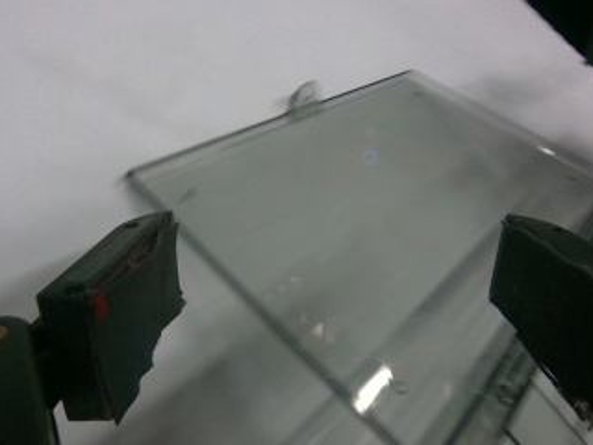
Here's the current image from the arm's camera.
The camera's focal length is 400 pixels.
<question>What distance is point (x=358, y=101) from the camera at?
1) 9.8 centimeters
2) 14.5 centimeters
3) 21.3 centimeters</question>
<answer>3</answer>
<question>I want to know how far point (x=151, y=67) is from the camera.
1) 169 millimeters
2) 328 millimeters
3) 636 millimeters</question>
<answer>1</answer>
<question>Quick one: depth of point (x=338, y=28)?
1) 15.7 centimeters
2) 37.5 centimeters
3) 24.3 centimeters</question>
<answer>3</answer>
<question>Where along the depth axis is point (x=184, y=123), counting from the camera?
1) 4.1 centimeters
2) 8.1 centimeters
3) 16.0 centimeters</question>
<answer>3</answer>
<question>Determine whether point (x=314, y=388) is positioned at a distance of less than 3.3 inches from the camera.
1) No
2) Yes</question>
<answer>1</answer>
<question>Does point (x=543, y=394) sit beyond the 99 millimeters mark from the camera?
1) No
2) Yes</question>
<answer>2</answer>
